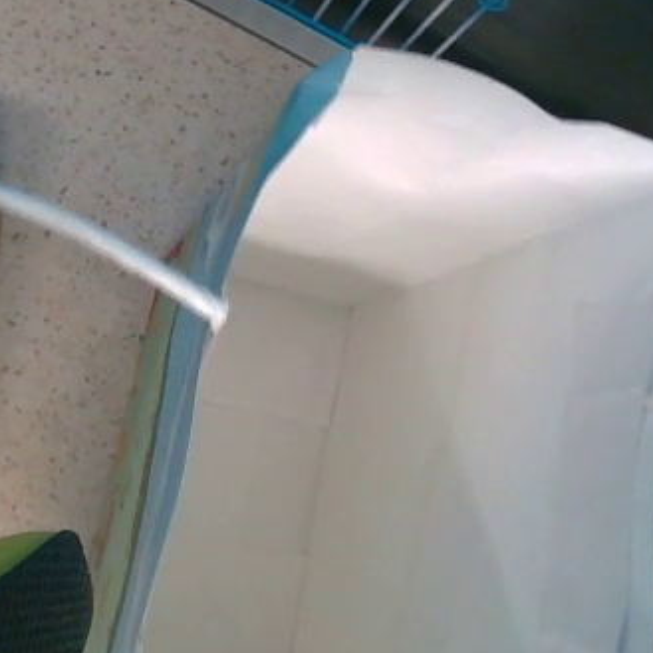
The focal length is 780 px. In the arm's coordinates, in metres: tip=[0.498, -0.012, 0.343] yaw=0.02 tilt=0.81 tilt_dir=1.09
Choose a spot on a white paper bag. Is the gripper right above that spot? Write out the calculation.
White paper bag: at (413, 568)
Spot straight below the gripper: (108, 480)
Gap right in the picture ≈ 0.103 m
Gap up in the picture ≈ -0.030 m
Picture right, in the arm's axes = (cos(yaw), sin(yaw)) = (cos(0.02), sin(0.02)) = (1.000, 0.020)
Picture up, in the arm's axes = (-sin(yaw), cos(yaw)) = (-0.020, 1.000)
Move = gap right · picture right + gap up · picture up = 0.103 · (1.000, 0.020) + (-0.030) · (-0.020, 1.000) = (0.104, -0.028) m
Target = tip + move = (0.498, -0.012) + (0.104, -0.028) = (0.602, -0.040) m
Length of the move = √(0.104² + (-0.028)²) = 0.108 m
Lined up (within 0.02 m)? 0.108 ≥ 0.02, so no
